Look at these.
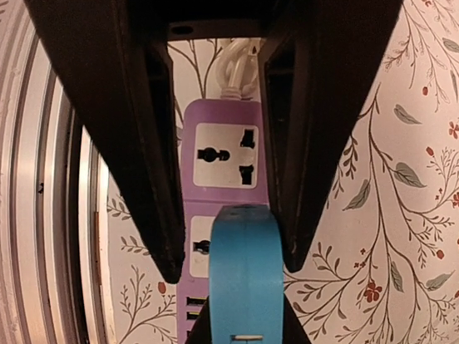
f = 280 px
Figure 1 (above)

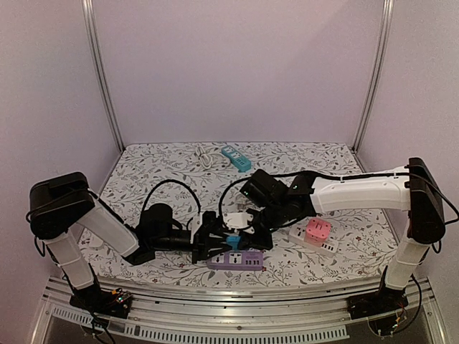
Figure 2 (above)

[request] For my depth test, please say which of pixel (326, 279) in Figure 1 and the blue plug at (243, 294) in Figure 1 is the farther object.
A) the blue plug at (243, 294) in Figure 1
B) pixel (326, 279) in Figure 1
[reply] B
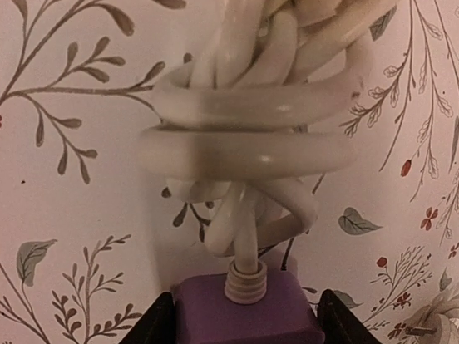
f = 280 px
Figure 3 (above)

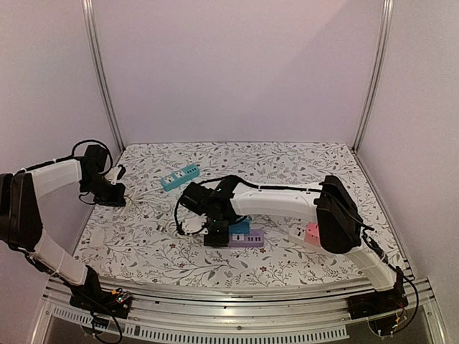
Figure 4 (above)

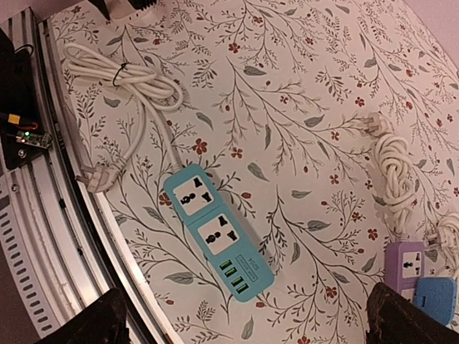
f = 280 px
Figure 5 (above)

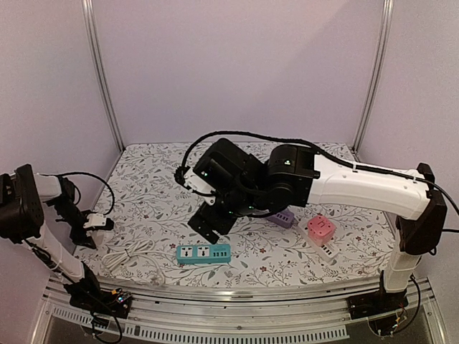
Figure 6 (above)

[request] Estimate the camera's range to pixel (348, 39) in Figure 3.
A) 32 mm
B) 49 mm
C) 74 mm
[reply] C
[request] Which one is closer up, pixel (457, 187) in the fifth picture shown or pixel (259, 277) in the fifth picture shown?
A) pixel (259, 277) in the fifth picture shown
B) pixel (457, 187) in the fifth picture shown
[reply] A
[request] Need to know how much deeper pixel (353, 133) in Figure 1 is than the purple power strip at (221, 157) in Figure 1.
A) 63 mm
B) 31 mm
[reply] B
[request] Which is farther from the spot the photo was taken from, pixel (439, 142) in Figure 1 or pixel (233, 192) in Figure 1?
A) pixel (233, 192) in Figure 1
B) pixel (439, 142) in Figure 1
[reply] B
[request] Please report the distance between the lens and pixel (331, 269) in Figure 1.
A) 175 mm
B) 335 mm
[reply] A
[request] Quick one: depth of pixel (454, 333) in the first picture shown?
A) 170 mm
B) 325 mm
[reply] A
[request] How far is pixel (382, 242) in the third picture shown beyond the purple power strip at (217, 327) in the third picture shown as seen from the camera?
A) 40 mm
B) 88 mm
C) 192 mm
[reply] A
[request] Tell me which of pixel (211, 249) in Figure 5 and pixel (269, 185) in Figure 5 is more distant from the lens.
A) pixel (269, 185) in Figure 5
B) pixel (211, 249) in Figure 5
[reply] A
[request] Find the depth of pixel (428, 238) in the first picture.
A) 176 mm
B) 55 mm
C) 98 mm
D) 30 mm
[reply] A
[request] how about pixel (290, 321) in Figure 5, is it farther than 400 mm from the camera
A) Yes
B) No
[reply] B
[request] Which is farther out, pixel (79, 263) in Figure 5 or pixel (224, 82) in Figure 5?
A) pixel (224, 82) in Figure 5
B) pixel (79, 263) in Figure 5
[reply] A
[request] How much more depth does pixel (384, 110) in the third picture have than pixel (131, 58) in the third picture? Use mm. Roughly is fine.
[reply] 23 mm
